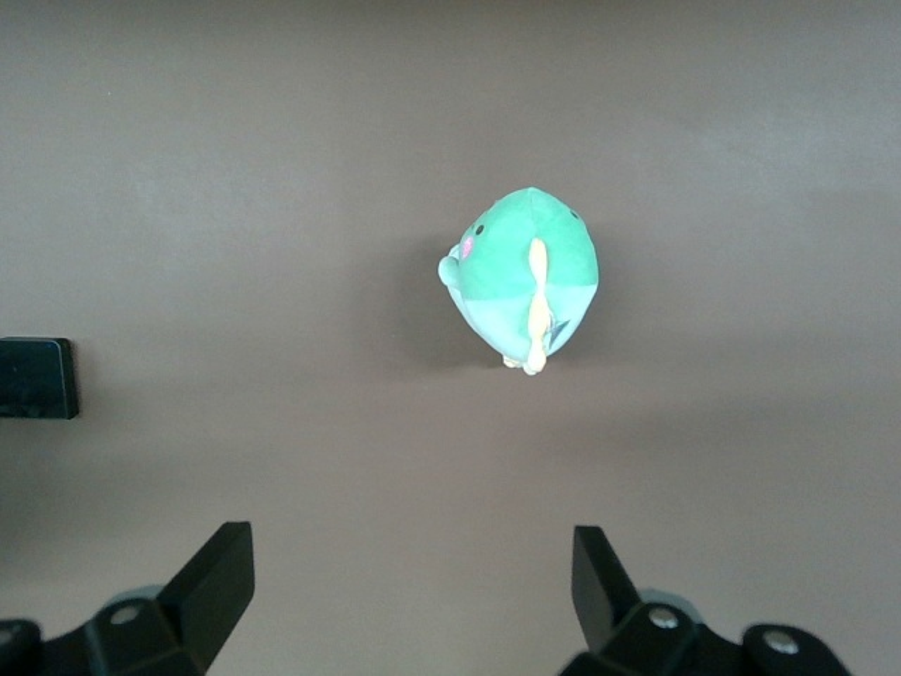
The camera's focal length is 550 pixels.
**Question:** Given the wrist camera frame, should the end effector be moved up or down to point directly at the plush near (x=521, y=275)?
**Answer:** Up.

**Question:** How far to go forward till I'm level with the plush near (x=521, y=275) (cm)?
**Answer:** 21.6cm.

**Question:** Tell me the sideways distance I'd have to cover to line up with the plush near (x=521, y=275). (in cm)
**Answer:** Right 5.8cm.

